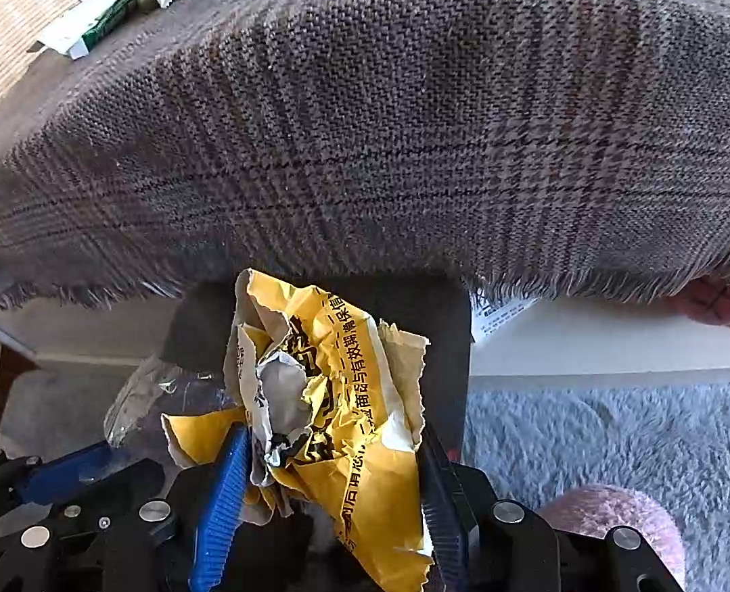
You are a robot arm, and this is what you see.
| the surface at (x=103, y=109) depth from viewpoint | 13.8 cm |
| the crumpled yellow wrapper near (x=328, y=400) range from camera | 10.7 cm |
| camera depth of the surface at (x=104, y=200) | 18.4 cm |
| the surface at (x=512, y=278) depth value | 21.8 cm |
